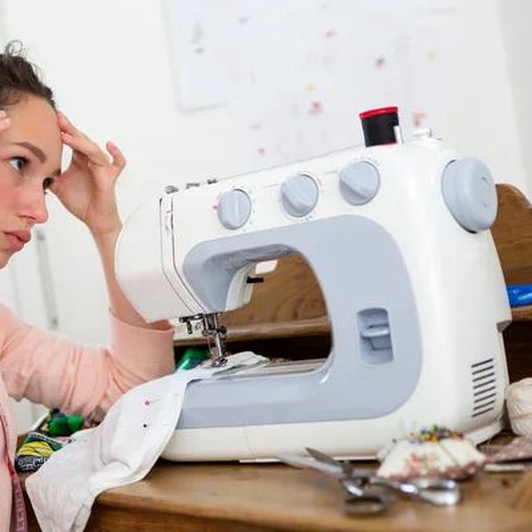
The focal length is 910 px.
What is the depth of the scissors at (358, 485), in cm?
86.1
